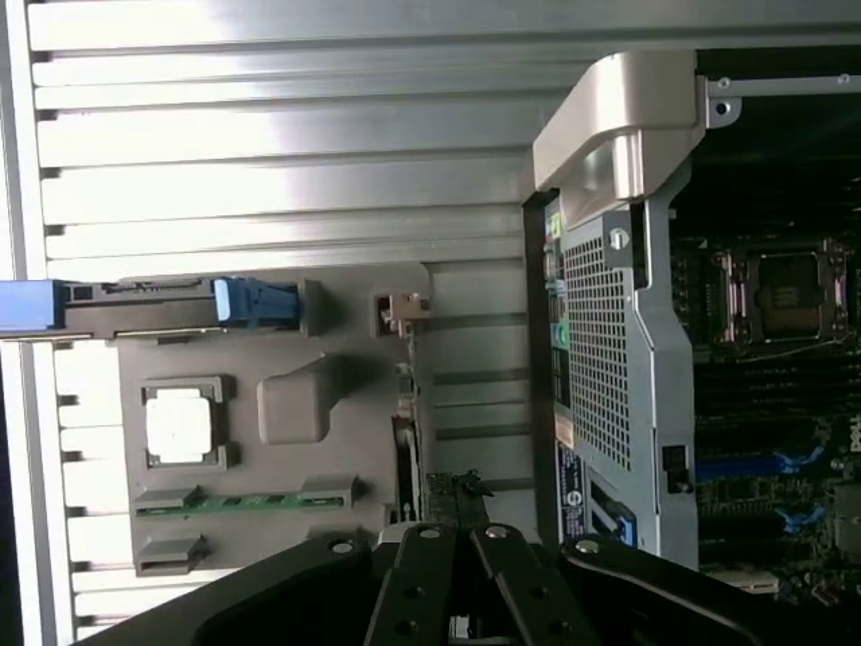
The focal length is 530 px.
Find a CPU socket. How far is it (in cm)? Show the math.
Position in the image: (782, 288)
Edges: (721, 298), (845, 294)
Size in the image = √((845 − 721)² + (298 − 294)²) = 124 px
Physical size ≈ 8.7 cm
Depth = focal length × physical size / size in the image = 530 × 8.7 / 124 = 37.2 cm
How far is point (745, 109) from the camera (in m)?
0.217
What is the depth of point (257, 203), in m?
0.372
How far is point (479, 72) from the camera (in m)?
0.371
